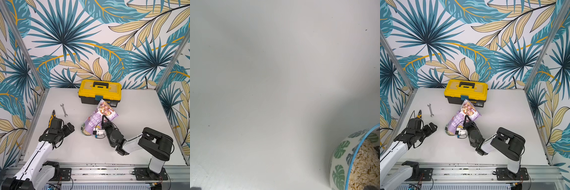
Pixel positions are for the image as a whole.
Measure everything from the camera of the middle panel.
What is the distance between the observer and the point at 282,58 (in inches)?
7.29

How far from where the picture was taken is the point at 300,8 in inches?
7.80

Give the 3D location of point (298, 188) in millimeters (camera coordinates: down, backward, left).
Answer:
(103, -195, -16)

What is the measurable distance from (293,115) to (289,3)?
11.9cm

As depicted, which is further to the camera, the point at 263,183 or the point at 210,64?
the point at 263,183

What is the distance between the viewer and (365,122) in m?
0.26

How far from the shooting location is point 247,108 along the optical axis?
0.17 meters

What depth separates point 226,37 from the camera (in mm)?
155

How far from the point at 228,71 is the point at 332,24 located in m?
0.15

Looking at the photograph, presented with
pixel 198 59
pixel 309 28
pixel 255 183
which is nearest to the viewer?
pixel 198 59

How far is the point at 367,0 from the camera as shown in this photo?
26.1cm

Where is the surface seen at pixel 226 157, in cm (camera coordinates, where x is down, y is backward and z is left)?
(5.5, -15.4, 5.5)

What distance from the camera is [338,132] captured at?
228 millimetres

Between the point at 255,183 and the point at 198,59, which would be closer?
the point at 198,59

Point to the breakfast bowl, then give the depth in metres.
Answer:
(338, 174), 0.177 metres

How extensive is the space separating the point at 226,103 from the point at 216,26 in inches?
2.60

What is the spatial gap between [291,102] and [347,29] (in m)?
0.13

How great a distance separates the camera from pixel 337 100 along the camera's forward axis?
227 millimetres
